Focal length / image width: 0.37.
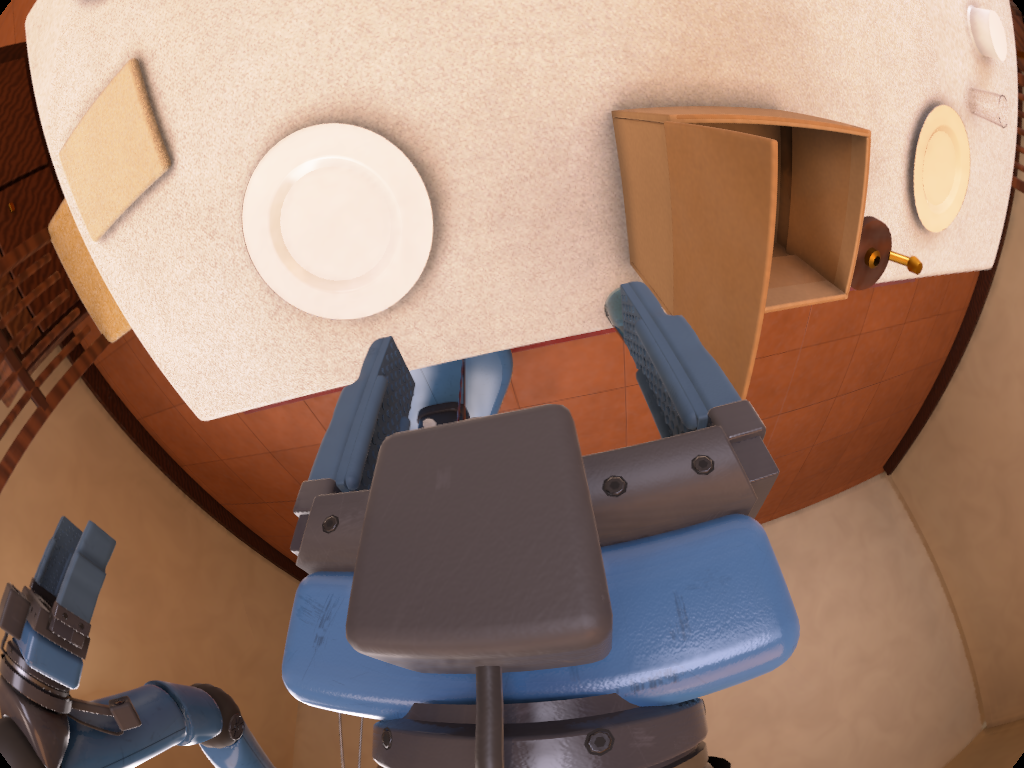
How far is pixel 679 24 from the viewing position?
0.26m

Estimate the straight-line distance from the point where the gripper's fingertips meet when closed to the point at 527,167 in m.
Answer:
0.32

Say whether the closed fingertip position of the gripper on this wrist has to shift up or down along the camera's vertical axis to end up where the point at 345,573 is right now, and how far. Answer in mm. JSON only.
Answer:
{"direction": "down", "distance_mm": 58}

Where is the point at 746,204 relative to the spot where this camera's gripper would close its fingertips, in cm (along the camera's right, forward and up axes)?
(13.3, 1.3, 8.2)

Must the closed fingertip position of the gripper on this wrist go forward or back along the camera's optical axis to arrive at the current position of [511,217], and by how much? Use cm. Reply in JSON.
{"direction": "forward", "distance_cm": 26.4}

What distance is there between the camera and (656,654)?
0.139ft

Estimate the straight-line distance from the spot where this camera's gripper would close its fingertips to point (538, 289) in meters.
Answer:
0.35

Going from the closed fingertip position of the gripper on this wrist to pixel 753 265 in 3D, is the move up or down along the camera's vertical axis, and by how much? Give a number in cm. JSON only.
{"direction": "up", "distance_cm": 5.0}

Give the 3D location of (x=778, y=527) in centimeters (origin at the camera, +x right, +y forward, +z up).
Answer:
(243.8, 271.2, -131.3)

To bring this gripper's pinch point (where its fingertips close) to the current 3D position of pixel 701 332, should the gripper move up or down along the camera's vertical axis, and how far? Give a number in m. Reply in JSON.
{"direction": "up", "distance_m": 0.022}

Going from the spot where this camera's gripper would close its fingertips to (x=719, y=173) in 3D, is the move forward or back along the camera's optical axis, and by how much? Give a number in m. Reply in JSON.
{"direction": "forward", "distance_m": 0.026}

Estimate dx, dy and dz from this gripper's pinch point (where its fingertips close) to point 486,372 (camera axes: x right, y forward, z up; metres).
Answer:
(-0.079, 1.030, 0.016)

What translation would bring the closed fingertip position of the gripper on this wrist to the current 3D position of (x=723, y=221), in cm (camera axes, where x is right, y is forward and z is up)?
(13.5, 4.3, 8.3)

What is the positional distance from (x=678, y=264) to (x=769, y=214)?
0.13 metres

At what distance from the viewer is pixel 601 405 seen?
1684 mm

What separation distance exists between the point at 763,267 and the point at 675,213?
10.9cm

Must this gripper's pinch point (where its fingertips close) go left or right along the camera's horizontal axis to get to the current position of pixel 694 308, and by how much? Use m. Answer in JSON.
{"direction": "right", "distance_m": 0.150}

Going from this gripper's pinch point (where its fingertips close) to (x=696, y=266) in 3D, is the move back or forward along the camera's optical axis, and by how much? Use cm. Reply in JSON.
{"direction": "forward", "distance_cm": 9.9}

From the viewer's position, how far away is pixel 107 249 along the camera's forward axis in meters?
0.35

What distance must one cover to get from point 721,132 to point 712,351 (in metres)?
0.17
